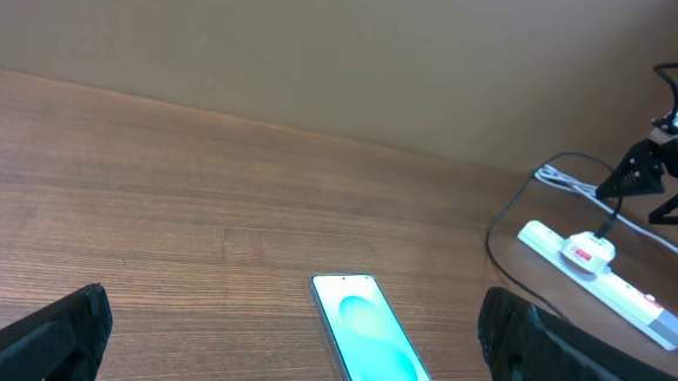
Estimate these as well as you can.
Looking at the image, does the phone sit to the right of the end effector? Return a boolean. true
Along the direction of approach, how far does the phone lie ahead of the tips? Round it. 13 cm
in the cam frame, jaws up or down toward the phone down
